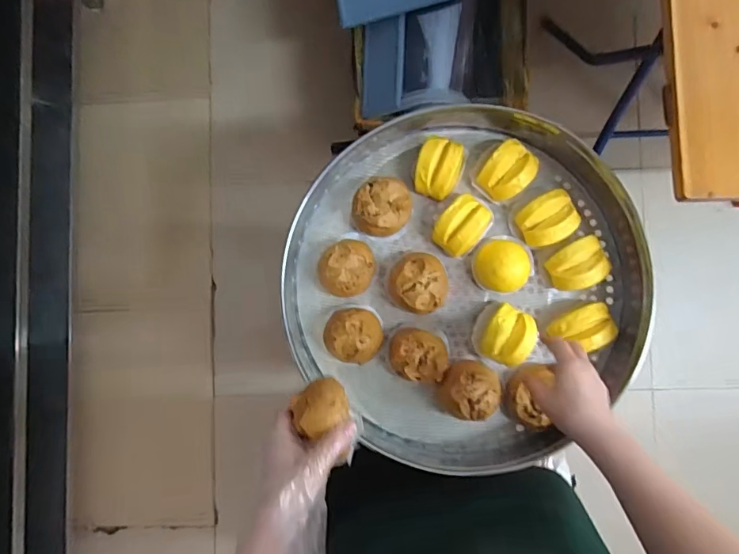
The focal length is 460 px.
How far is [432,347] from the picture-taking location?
2.218ft

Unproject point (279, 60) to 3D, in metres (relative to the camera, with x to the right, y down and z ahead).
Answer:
(-0.279, -0.669, 1.426)

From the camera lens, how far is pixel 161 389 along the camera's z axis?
1.328m

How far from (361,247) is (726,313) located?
1.645m

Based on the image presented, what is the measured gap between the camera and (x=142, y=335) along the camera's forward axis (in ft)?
4.322

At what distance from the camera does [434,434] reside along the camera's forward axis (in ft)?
2.397

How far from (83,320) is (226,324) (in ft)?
1.236

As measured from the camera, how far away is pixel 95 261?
127.9 cm

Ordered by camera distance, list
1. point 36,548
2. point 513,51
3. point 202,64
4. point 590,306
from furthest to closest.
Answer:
point 202,64, point 36,548, point 513,51, point 590,306

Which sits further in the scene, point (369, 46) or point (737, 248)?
point (737, 248)

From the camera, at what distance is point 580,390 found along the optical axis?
488 millimetres

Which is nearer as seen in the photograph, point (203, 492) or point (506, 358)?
point (506, 358)

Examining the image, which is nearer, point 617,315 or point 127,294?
point 617,315

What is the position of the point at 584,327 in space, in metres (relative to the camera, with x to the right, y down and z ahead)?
(0.310, 0.073, 0.669)

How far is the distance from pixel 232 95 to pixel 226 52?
116 millimetres

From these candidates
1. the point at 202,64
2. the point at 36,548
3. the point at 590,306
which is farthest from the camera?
the point at 202,64

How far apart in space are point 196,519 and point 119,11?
1.501 metres

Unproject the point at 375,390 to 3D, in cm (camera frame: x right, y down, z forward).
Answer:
(1.0, 17.9, 72.9)

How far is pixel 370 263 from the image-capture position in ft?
2.289

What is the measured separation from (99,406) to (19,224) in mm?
531

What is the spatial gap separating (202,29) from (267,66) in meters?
0.238

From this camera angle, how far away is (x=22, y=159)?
1.071 meters

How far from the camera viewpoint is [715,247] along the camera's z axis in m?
1.585
